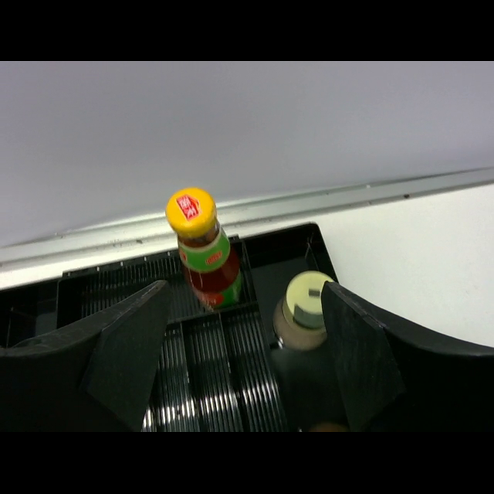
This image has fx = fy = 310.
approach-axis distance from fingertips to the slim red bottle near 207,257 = 0.061 metres.
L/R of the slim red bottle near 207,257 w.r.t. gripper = Left.
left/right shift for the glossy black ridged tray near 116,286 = 0.157 metres left.
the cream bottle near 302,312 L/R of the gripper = Right.
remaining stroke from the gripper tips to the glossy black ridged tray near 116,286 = 0.122 metres.
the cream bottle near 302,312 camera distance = 0.252 metres.
